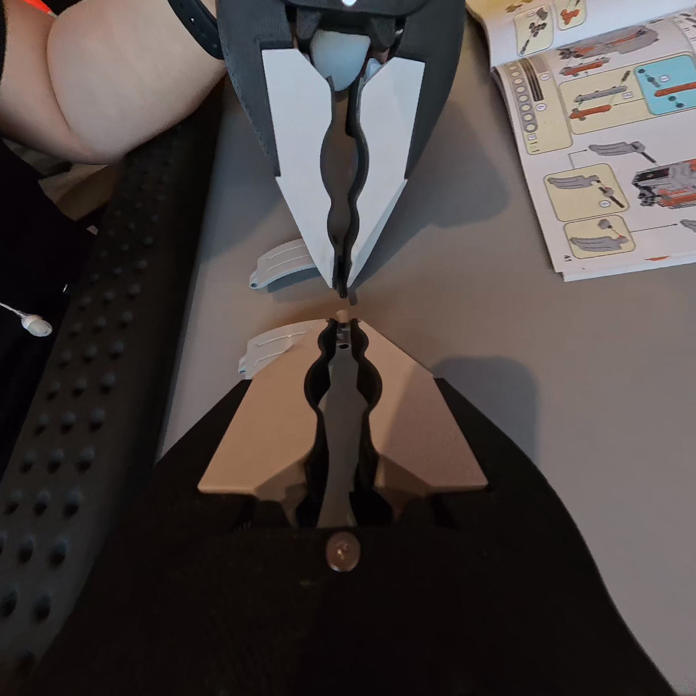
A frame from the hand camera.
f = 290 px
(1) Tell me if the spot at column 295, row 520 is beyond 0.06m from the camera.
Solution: yes
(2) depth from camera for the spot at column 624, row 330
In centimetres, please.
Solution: 13.7cm
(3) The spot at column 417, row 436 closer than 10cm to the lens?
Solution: yes
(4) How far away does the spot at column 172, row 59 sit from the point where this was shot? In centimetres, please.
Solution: 21.7cm
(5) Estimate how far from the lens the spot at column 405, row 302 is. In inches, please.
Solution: 6.7in
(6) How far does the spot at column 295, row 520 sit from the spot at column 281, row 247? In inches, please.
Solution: 6.2in
